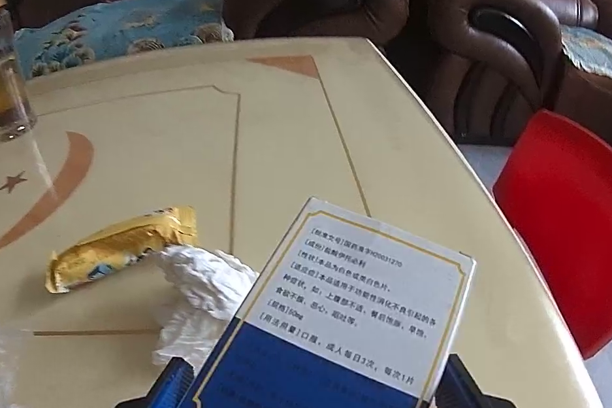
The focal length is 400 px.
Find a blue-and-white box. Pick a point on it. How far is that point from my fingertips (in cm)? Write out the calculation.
Where the fingertips would meet: pixel (316, 368), depth ~ 12.9 cm
Blue-and-white box: pixel (319, 381), depth ~ 10.2 cm
Forward = object depth - fingertip depth = 10.2 - 12.9 = -2.7 cm
Right of the fingertips ~ 0.1 cm
Down from the fingertips ~ -0.4 cm
Total distance = sqrt(forward**2 + right**2 + down**2) = sqrt((-2.7)**2 + 0.1**2 + (-0.4)**2) = 2.7 cm
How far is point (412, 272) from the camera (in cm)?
11.9
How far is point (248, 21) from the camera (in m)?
0.914
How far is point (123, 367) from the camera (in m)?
0.202
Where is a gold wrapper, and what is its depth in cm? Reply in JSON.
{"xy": [120, 245], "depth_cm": 23.6}
